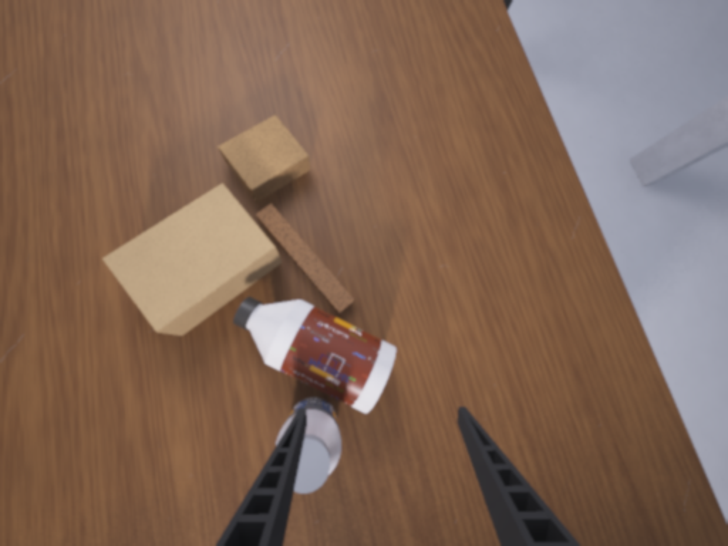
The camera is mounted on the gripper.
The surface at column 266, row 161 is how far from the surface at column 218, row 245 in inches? 5
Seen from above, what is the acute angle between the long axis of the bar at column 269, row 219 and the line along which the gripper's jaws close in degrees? 49
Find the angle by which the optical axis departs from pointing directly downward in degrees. 16
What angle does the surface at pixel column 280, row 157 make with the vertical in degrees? 90
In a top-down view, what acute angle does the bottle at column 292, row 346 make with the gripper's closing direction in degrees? 26
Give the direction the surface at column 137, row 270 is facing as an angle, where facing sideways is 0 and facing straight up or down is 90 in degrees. 90
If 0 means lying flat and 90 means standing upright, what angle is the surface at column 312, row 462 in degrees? 0
